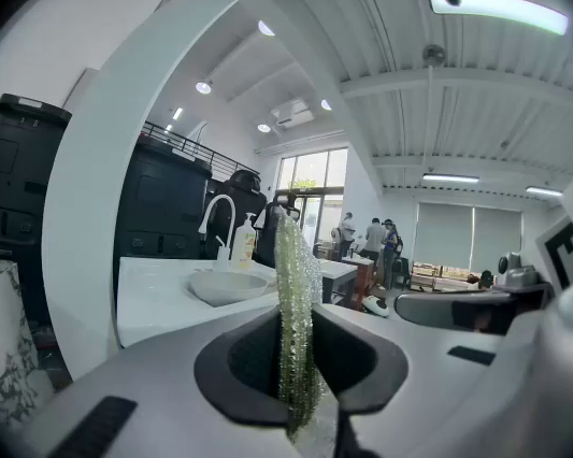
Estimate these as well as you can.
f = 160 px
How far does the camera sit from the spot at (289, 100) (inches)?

The spot at (289, 100) sits about 167.3 inches away.

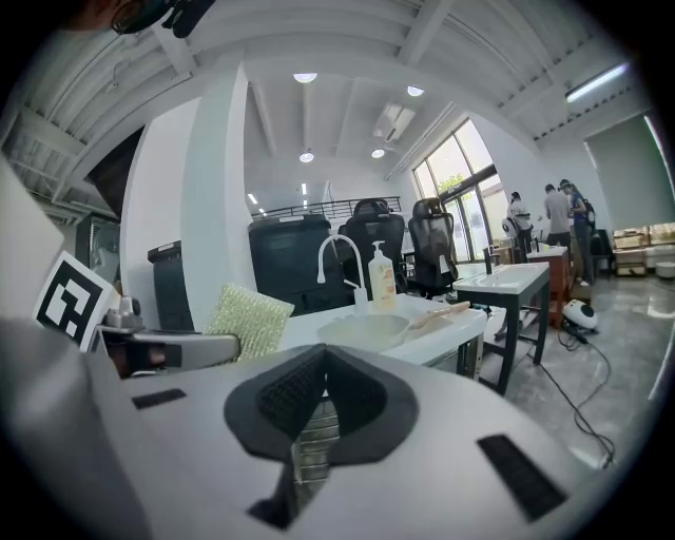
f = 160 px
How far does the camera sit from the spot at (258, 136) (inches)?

The spot at (258, 136) sits about 156.1 inches away.

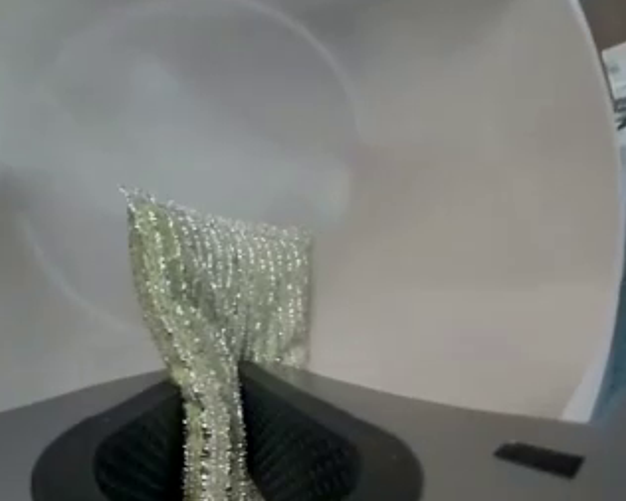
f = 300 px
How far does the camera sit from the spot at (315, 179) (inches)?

The spot at (315, 179) sits about 5.6 inches away.

